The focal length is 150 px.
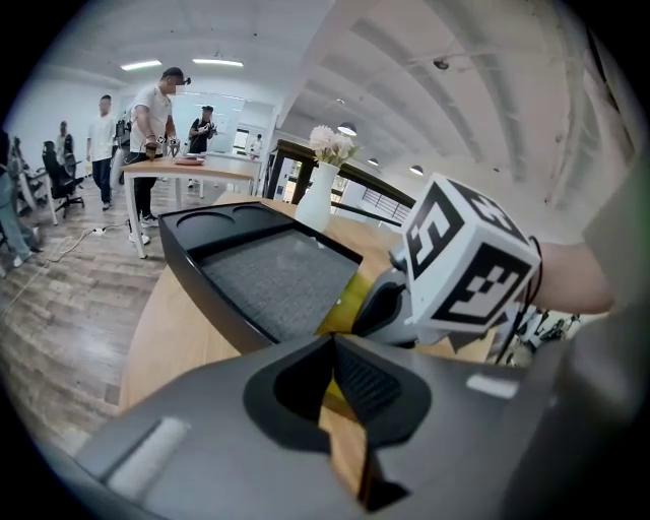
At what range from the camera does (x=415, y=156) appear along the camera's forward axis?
5.115 m

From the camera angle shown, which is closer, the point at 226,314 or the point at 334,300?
the point at 226,314

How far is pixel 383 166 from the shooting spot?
627.0 centimetres

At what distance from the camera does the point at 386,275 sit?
0.590ft

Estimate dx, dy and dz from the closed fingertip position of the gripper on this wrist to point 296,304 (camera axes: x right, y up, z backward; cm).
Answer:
(-4.1, 0.7, -4.0)

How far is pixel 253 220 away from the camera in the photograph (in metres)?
0.230

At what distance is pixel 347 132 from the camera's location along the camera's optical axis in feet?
10.573

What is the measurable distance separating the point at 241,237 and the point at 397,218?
714.5cm

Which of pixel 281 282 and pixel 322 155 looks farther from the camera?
pixel 322 155

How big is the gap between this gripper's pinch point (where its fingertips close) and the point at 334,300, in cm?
6.6

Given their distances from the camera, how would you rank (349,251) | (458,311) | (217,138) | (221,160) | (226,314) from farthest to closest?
(217,138) > (221,160) > (349,251) > (226,314) > (458,311)

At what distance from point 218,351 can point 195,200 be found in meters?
2.957

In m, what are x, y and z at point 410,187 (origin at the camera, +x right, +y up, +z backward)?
(3.410, 2.932, -5.564)

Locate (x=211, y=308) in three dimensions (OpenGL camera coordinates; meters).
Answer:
(-0.110, -0.047, -0.120)

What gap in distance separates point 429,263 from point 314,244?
8.00 inches

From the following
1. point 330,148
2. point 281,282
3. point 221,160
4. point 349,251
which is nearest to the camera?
point 281,282

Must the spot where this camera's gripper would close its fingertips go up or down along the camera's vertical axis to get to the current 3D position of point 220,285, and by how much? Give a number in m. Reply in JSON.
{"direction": "up", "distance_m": 0.027}

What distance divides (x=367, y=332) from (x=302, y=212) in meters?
0.353

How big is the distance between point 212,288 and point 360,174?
0.949 meters

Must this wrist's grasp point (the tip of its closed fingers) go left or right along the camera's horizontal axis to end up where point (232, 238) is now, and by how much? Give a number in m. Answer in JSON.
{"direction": "left", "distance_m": 0.129}

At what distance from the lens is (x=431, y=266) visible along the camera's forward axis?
86 mm

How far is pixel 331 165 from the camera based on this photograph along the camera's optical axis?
362 millimetres

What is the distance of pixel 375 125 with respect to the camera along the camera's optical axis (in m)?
4.156

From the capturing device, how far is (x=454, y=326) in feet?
0.265

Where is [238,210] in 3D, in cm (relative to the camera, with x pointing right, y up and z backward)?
(-15.9, 8.4, -24.1)

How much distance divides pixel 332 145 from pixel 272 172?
0.502 metres

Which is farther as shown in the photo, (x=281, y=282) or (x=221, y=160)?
(x=221, y=160)
